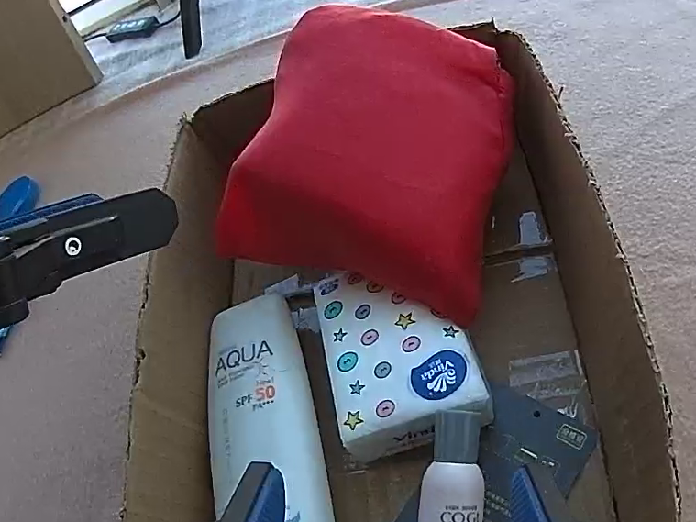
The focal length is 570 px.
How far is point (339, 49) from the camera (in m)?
0.203
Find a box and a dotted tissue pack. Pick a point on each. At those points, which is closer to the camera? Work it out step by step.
Box: at (557, 328), depth ~ 22.3 cm
Dotted tissue pack: at (400, 366), depth ~ 20.0 cm
Compare the depths: 20.0 < 22.3
Closer to the camera: dotted tissue pack
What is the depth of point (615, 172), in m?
0.255
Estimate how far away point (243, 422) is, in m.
0.206
